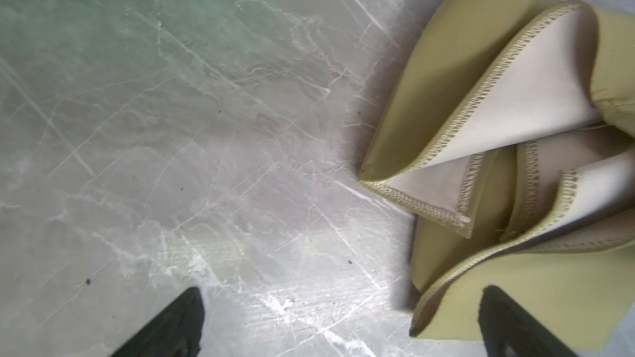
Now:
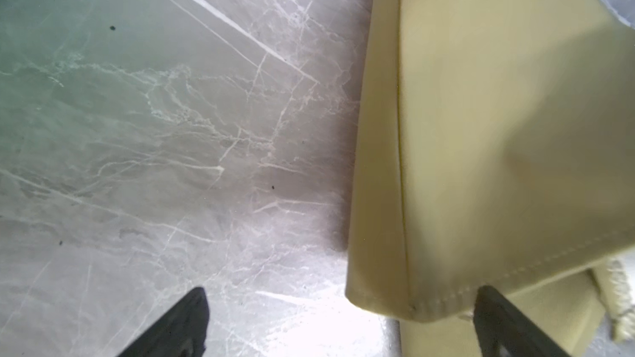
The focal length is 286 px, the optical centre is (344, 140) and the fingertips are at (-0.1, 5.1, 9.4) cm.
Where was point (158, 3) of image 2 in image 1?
out of view
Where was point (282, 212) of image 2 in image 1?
[362, 131]
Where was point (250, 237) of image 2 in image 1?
[338, 143]
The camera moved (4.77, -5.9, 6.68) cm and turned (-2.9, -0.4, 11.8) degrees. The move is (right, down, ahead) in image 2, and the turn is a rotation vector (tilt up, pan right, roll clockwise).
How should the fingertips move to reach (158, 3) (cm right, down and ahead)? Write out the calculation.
In image 1: out of view, so can't triangulate
Estimated depth ≈ 15.1 cm
Right of the camera ≈ -9.8 cm
Down from the camera ≈ -6.8 cm
From the fingertips = (right, down, depth) − fingertips = (-9.8, -6.8, 15.1) − (-0.1, 5.1, 9.4) = (-9.7, -11.9, 5.7) cm
Would closing now pinch that exact spot? no
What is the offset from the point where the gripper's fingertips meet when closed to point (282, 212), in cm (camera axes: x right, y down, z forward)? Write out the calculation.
In image 1: (362, 131)
Lens distortion: small
Without the rotation = (362, 131) rotated by (2.9, 0.4, -11.8) degrees = (360, 113)
Parallax in y = 113 − 212 = -99 px
Pixels from centre = 113 − 140 = -27 px
Depth = (focal length × move down − pixels from centre × move ahead) / parallax = (286 × (-5.9) − (-27) × 6.68) / (-99) = (-1687.4 − (-180.36)) / (-99) = -1507.04 / (-99) = 15.2 cm
Right of the camera ≈ -3.3 cm
Down from the camera ≈ 3.6 cm
From the fingertips = (right, down, depth) − fingertips = (-3.3, 3.6, 15.2) − (-0.1, 5.1, 9.4) = (-3.2, -1.5, 5.8) cm
Would closing now pinch that exact spot? no
